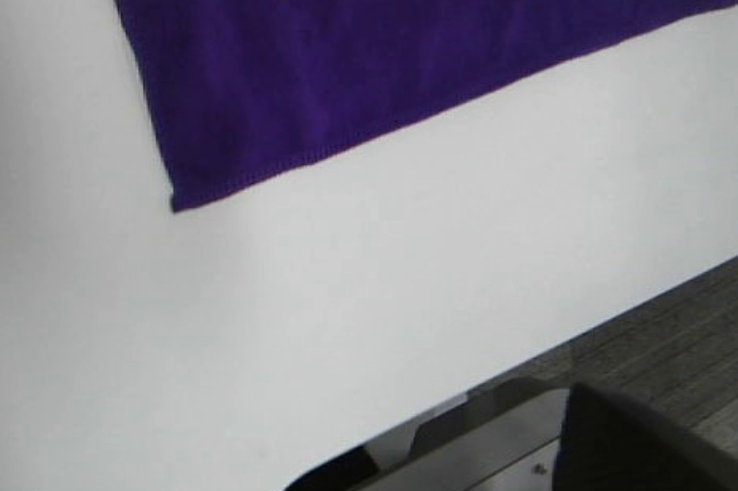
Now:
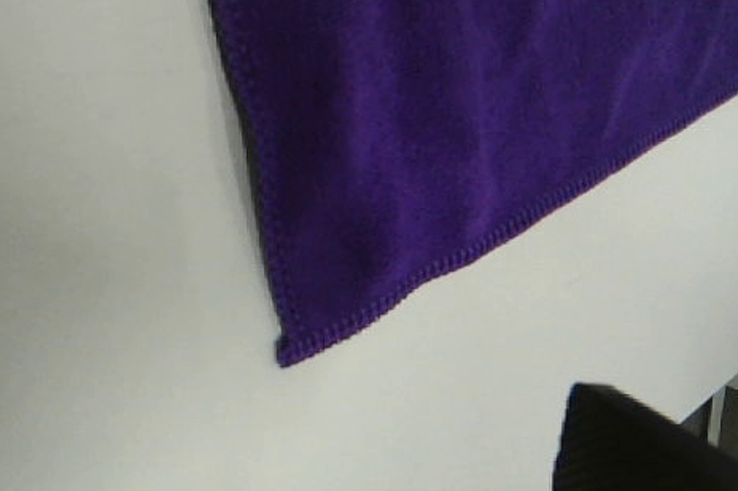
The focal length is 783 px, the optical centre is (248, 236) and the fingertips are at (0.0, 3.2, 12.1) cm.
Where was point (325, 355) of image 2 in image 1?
[205, 208]
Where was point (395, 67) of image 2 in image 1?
[234, 30]
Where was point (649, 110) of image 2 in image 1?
[461, 73]
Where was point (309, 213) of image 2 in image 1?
[181, 115]
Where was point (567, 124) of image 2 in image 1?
[383, 77]
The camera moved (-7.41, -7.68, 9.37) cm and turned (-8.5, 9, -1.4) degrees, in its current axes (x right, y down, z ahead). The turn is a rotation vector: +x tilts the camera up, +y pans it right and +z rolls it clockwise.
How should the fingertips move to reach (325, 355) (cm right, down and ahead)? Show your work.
Match in image 1: (205, 208)
Lens distortion: small
Without the rotation = (205, 208) rotated by (8.5, -9, 1.4) degrees = (80, 85)
Parallax in y = 85 - 355 = -270 px
Pixels from centre = 85 - 236 = -151 px
Depth = (focal length * move down - pixels from centre * move ahead) / parallax = (783 * (-7.68) - (-151) * 9.37) / (-270) = (-6013.44 - (-1414.87)) / (-270) = -4598.57 / (-270) = 17.0 cm
Right of the camera = (x - centre x) * depth / focal length = (325 - 248) * 17.0 / 783 = 1.7 cm
Down from the camera = (y - centre y) * depth / focal length = (355 - 236) * 17.0 / 783 = 2.6 cm
Offset = (right, down, depth) - fingertips = (1.7, 2.6, 17.0) - (0.0, 3.2, 12.1) = (1.7, -0.6, 4.9) cm
Is that point where the fingertips would close? no
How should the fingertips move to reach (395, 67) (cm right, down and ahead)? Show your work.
Match in image 1: (234, 30)
Lens distortion: small
Without the rotation = (234, 30) rotated by (8.5, -9, 1.4) degrees = (112, -107)
Parallax in x = 112 - 395 = -283 px
Pixels from centre = 112 - 248 = -136 px
Depth = (focal length * move right - pixels from centre * move ahead) / parallax = (783 * (-7.41) - (-136) * 9.37) / (-283) = (-5802.03 - (-1274.32)) / (-283) = -4527.71 / (-283) = 16.0 cm
Right of the camera = (x - centre x) * depth / focal length = (395 - 248) * 16.0 / 783 = 3.0 cm
Down from the camera = (y - centre y) * depth / focal length = (67 - 236) * 16.0 / 783 = -3.5 cm
Offset = (right, down, depth) - fingertips = (3.0, -3.5, 16.0) - (0.0, 3.2, 12.1) = (3.0, -6.7, 3.9) cm
Is that point where the fingertips would close? no
